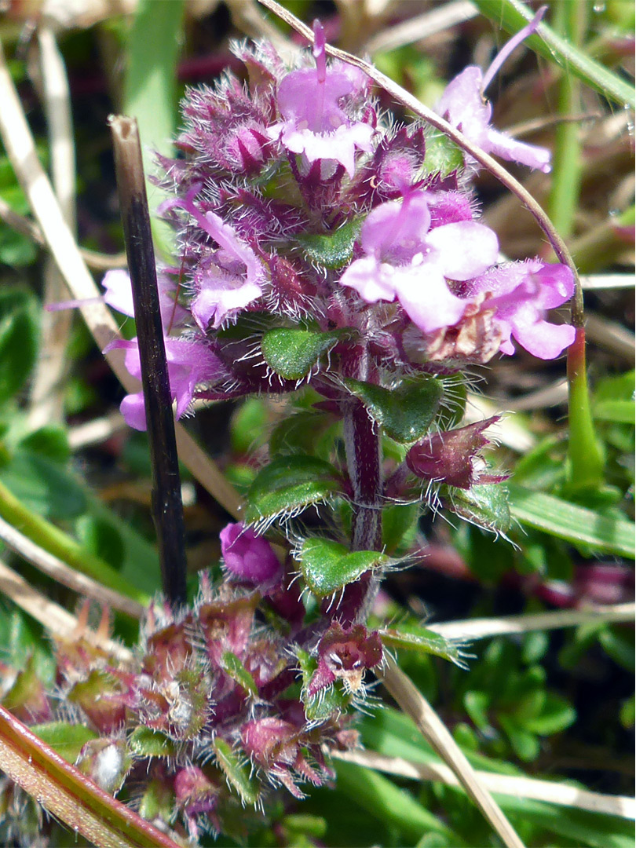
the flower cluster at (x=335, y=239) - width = 1.7 cm
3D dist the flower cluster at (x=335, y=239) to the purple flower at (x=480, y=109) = 1.1 cm
